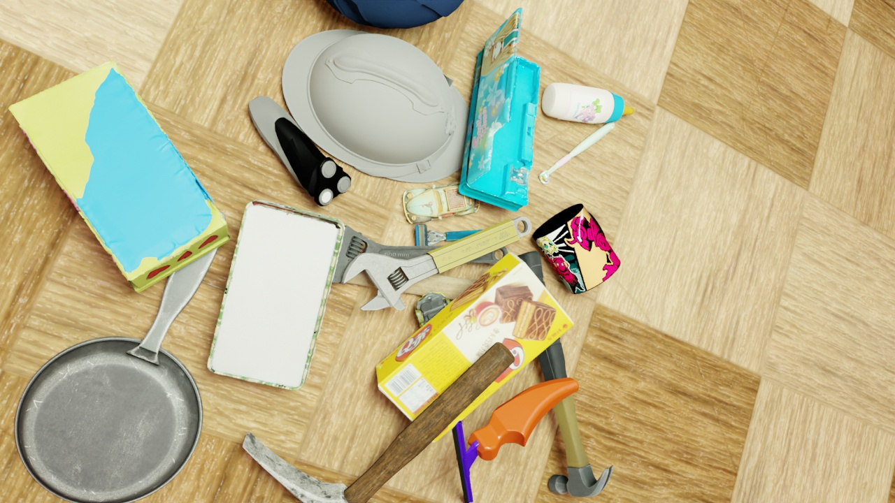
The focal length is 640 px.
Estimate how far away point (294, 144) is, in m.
0.760
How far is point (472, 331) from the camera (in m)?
0.769
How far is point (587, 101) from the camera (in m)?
0.914
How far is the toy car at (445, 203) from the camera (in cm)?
85.1
